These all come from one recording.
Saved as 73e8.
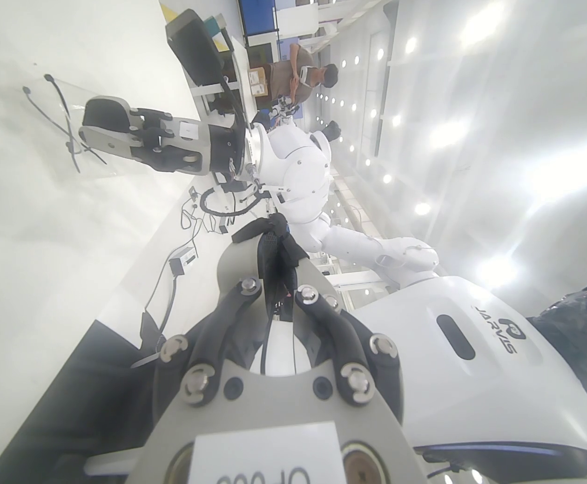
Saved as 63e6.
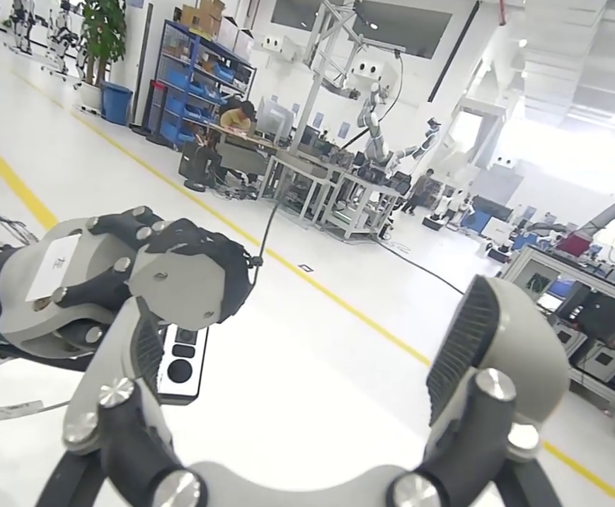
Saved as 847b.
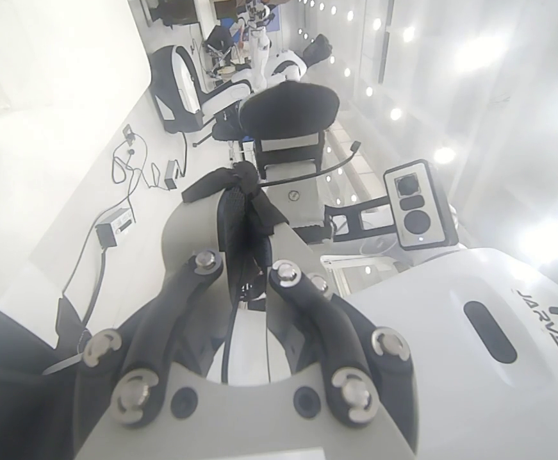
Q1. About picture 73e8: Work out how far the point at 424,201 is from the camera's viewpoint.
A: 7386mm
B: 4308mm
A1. B

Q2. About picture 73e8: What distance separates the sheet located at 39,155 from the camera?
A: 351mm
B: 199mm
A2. B

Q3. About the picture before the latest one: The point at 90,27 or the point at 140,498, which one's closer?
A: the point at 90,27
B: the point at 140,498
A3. B

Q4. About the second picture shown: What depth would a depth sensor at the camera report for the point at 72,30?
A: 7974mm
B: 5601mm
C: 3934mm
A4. B

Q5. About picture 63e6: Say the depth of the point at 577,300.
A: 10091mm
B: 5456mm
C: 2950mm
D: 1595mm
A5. C

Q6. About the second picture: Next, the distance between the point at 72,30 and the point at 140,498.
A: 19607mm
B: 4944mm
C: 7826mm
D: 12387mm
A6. C

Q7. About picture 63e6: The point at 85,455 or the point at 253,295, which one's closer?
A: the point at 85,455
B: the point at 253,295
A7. A

